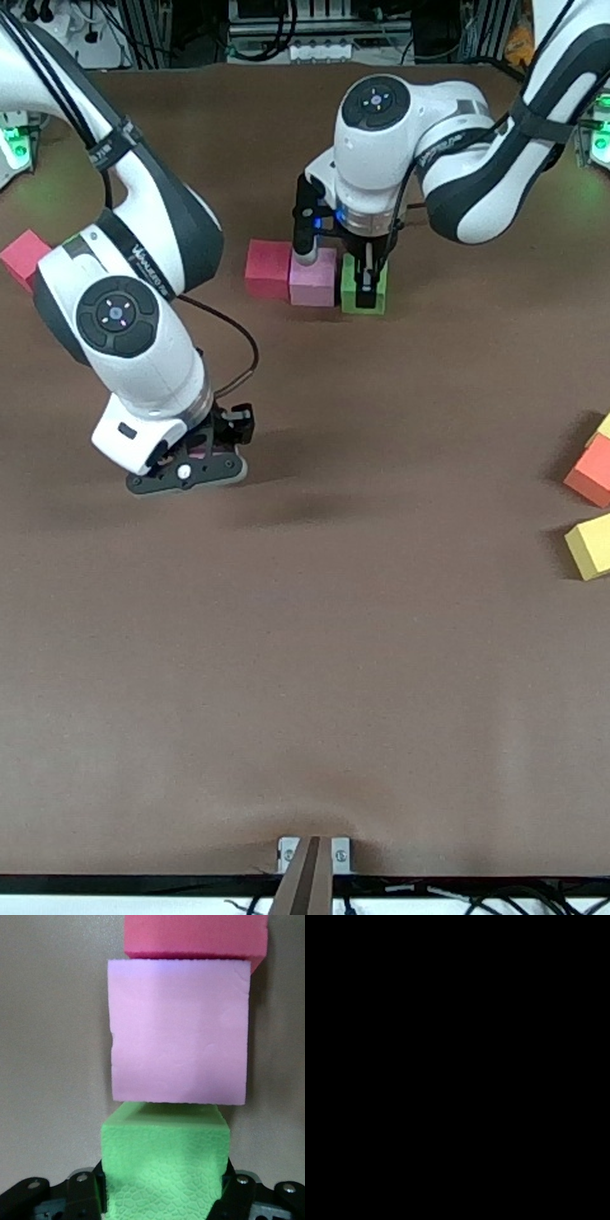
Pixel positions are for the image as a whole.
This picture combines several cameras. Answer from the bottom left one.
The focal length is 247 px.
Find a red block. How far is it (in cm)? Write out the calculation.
Pixel: (194, 934)
Opposite edges: (124, 944), (267, 944)
Size in pixels = 267 - 124 = 143 px
True size ~ 5.8 cm
Depth = focal length * true size / size in pixels = 247 * 5.8 / 143 = 10.0 cm
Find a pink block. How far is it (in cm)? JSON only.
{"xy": [178, 1029], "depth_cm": 10.7}
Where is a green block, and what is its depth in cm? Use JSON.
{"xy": [163, 1156], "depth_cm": 11.5}
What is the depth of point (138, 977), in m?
0.10
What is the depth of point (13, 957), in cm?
15.6
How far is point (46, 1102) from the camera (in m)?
0.17
